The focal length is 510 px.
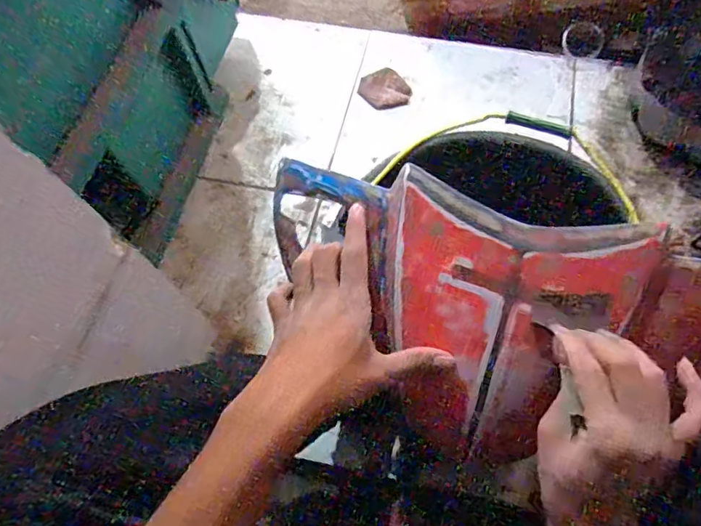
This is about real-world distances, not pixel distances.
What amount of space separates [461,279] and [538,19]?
31.13 inches

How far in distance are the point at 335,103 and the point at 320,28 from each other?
0.619ft

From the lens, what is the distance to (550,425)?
32.9 cm

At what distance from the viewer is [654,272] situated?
35.3 cm

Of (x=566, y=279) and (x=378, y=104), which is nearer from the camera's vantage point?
(x=566, y=279)

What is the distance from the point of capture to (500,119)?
0.573 meters

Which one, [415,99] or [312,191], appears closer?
[312,191]

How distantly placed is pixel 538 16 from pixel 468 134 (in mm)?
548

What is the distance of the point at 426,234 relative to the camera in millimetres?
377

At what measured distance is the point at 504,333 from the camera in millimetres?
360

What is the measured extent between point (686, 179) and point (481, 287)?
2.110 ft

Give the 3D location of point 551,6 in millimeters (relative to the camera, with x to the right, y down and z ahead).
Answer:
(375, -477, 927)

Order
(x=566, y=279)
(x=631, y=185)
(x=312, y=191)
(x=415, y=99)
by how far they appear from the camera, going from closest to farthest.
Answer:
(x=566, y=279) < (x=312, y=191) < (x=631, y=185) < (x=415, y=99)

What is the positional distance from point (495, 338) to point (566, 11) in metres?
0.817

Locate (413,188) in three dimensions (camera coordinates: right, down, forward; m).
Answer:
(0.047, -0.055, 0.377)

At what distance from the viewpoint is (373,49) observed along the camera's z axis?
3.245ft

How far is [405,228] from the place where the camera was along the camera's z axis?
15.03 inches

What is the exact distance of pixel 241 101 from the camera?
951 millimetres

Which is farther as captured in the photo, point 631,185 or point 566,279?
point 631,185

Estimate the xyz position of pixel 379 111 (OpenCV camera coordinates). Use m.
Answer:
(0.054, -0.275, 0.923)

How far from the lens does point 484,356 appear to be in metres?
0.364

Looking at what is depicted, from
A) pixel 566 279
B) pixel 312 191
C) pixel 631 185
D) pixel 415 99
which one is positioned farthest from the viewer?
pixel 415 99

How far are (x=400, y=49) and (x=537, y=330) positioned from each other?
30.91 inches
